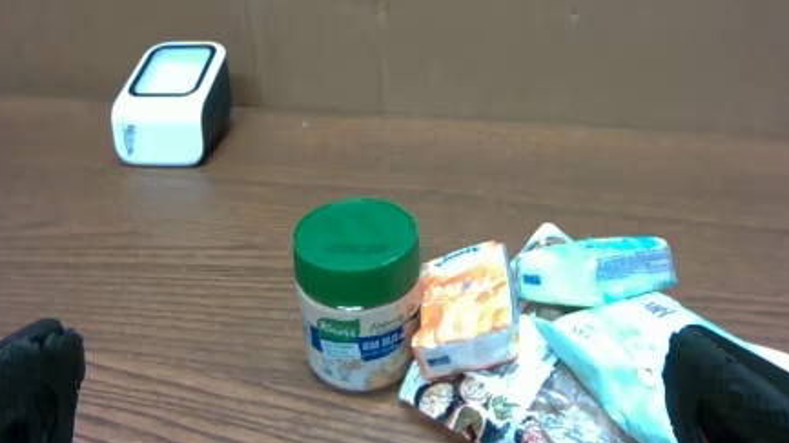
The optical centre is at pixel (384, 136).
Relative to the camera, what is the 3D location of the jar? Give three values in mm along the axes x right, y up, z backward.
(-15, -52, -301)
camera frame is x right, y up, z backward. where is the orange Kleenex pack, in mm?
(41, -92, -288)
